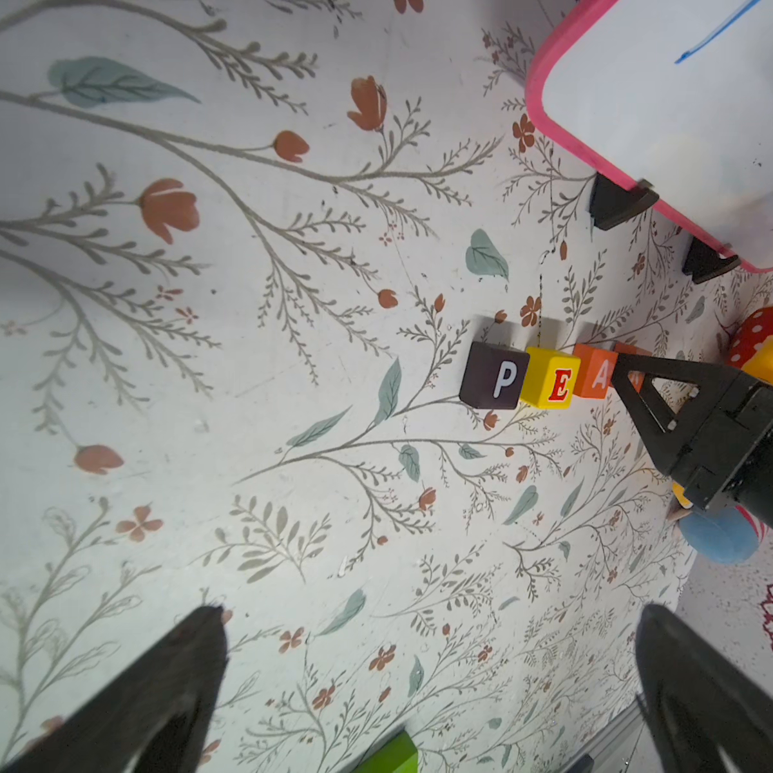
> Cutting the print down the middle and keeping only the left piece, would you still have most of the cube at 598,361?
no
> If the cube at 598,361 swapped spots with whatever lies at the centre of the frame, would the centre item head left or right?
right
